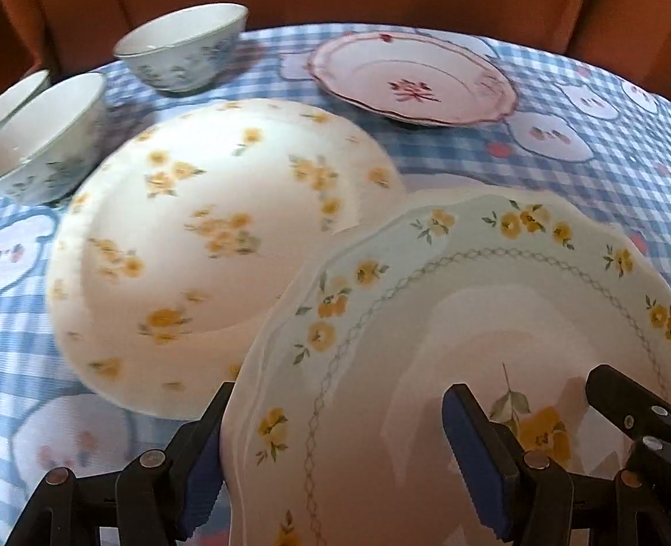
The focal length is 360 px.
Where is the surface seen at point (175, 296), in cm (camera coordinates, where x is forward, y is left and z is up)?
(17.2, 8.3, -1.1)

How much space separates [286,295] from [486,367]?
0.082m

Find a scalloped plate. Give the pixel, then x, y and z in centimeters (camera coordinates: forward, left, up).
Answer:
(457,296), at (13.5, -4.8, -0.9)

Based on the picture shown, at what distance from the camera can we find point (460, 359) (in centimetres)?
12.8

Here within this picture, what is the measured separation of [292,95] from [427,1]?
9.82 inches

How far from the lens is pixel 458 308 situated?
134 mm

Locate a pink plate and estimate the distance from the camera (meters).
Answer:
(410, 76), 0.294 meters

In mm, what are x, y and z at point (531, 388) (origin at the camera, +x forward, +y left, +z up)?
(123, -79, -46)

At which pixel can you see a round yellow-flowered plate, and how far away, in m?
[214,238], 0.192 m

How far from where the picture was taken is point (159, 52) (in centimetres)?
21.5

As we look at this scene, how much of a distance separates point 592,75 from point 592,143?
0.209 m

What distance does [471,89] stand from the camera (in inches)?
10.97

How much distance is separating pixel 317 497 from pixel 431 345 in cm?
6.8

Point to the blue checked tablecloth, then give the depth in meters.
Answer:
[601, 168], 0.256 meters

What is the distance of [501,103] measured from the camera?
0.785 feet

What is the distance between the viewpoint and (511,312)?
136 mm

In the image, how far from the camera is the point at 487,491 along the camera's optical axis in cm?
6.9

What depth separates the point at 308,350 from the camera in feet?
0.355

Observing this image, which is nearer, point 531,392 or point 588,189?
point 531,392

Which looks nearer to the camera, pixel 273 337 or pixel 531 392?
pixel 273 337
